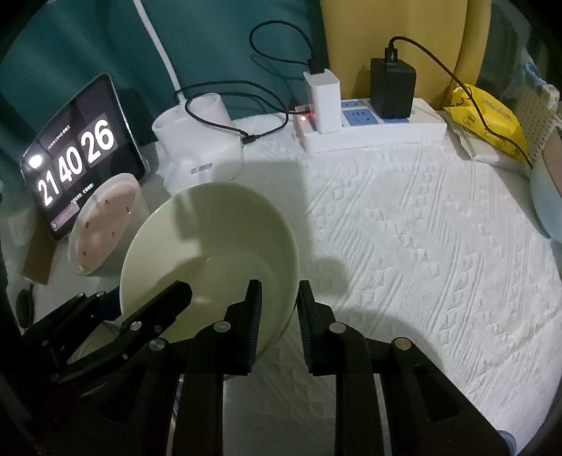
Report the depth difference of pixel (384, 147) with respect to pixel (153, 261). Answer in a sentence.
=> Pixel (384, 147) is 6.9cm farther back.
what is distance of pixel (127, 274) to the camera
Answer in a sentence.
=> That's 11.9cm.
Is pixel (135, 279) in front of pixel (288, 79), as seen from the camera? Answer yes or no.
=> yes
As seen in the photo, which lies farther from the camera: pixel (138, 290) or pixel (378, 353)? Answer in a sentence.
=> I'd go with pixel (138, 290).
Please estimate how far pixel (138, 290) lies from pixel (135, 279). Tell me briefly.
=> approx 0.8cm
